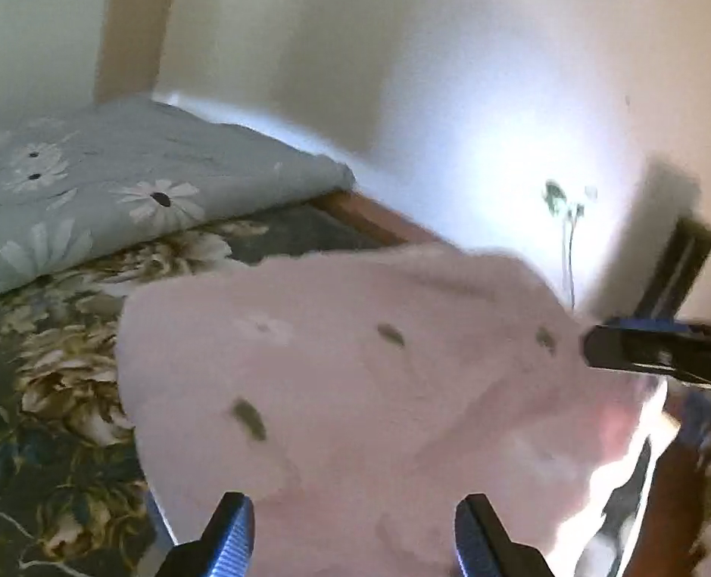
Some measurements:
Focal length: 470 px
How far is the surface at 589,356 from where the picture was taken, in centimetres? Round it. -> Its depth is about 19 centimetres.
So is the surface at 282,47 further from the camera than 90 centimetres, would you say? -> yes
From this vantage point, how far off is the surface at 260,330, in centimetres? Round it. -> It's about 23 centimetres away.
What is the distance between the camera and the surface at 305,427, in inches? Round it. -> Around 7 inches.
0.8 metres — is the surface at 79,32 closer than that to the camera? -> no
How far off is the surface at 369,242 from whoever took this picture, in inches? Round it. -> 32 inches from the camera.
